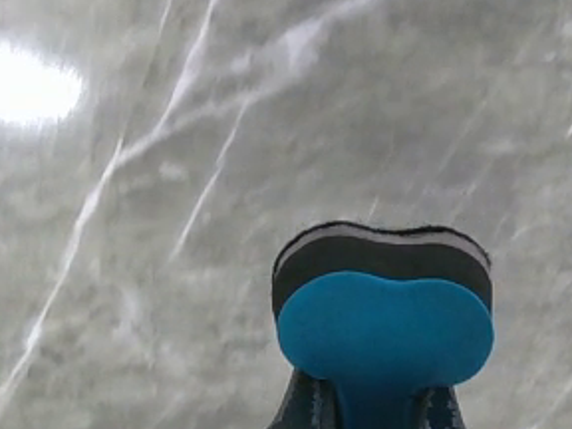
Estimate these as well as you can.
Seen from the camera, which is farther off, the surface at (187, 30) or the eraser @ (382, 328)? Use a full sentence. Checking the surface at (187, 30) against the eraser @ (382, 328), the farther from the camera turns out to be the surface at (187, 30).
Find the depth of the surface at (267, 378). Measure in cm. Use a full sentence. The surface at (267, 378) lies at roughly 29.4 cm from the camera.
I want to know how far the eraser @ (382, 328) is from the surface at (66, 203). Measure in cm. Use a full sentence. The vector from the eraser @ (382, 328) to the surface at (66, 203) has a length of 16.1 cm.
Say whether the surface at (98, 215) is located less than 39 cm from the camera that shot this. Yes
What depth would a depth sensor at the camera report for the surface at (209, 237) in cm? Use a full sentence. The surface at (209, 237) lies at roughly 26.8 cm from the camera.
